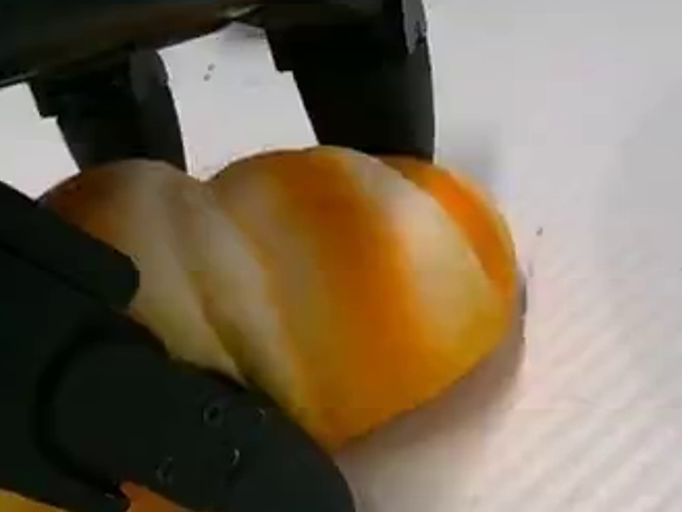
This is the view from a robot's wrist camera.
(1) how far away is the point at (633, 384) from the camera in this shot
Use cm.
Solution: It's about 12.4 centimetres away.
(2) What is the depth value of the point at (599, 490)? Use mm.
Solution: The camera is 114 millimetres from the point at (599, 490).
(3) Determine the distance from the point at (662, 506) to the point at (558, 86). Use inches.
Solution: approx 4.1 inches
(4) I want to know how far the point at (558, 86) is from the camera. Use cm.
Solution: It's roughly 18.7 centimetres from the lens.
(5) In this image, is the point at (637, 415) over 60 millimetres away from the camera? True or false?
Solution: True
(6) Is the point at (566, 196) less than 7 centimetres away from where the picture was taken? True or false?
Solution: False
